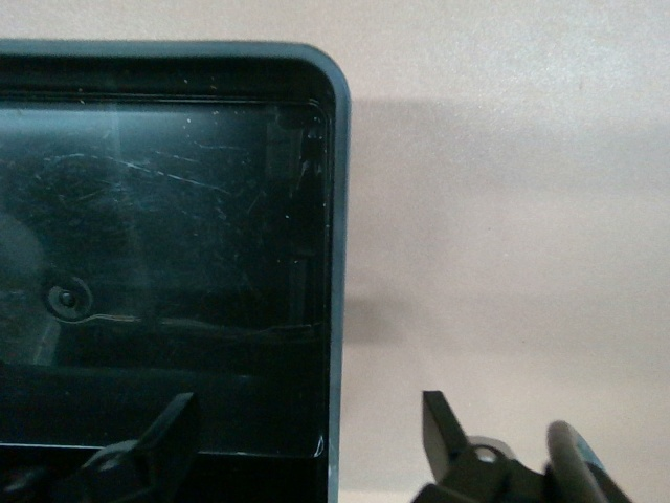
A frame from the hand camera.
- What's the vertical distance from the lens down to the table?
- It's 210 mm up.
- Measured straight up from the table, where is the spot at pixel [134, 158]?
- Its height is 22 mm.
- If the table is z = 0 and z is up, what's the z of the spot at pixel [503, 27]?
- It's 0 mm up.
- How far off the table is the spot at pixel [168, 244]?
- Its height is 21 mm.
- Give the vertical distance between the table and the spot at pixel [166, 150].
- It's 22 mm up.
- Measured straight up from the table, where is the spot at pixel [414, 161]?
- It's 0 mm up.
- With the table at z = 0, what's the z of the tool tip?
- I'd estimate 76 mm.
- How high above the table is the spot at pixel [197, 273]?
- It's 20 mm up.
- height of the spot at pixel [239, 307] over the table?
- It's 20 mm up.
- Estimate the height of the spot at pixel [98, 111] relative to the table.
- Its height is 22 mm.
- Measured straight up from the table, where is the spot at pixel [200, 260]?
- It's 20 mm up.
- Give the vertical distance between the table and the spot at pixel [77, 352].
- Its height is 19 mm.
